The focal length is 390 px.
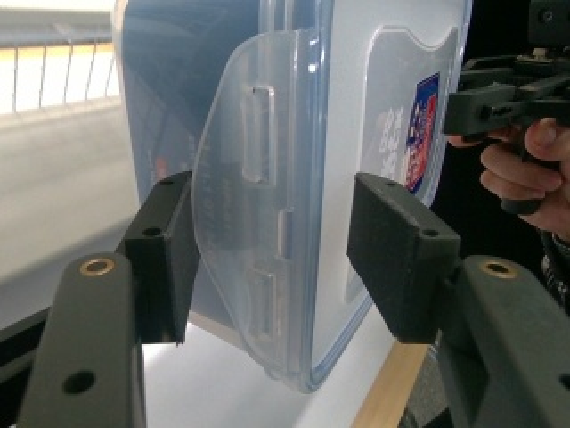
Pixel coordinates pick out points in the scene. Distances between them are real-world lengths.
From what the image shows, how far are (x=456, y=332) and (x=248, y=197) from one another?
5.9cm

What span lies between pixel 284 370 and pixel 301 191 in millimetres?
66

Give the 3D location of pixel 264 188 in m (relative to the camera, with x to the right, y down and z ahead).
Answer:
(-0.006, -0.007, 0.104)

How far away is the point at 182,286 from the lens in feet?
0.298

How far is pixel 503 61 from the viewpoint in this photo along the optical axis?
28.8 centimetres

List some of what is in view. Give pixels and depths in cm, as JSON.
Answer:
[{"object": "container", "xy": [289, 132], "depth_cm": 9.7}]

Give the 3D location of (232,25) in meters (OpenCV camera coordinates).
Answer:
(-0.013, -0.047, 0.096)

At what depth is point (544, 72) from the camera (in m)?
0.260

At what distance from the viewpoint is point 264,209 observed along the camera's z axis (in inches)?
4.18

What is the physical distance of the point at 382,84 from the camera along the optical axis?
0.154 m

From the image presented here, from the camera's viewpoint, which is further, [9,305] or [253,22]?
[9,305]

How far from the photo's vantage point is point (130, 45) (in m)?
0.123

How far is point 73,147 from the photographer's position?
1.140 feet

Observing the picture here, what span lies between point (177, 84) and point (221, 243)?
52mm

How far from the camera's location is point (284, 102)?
3.72 inches

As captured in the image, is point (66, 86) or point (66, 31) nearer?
point (66, 31)

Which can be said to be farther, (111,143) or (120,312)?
(111,143)

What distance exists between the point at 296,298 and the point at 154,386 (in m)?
0.206
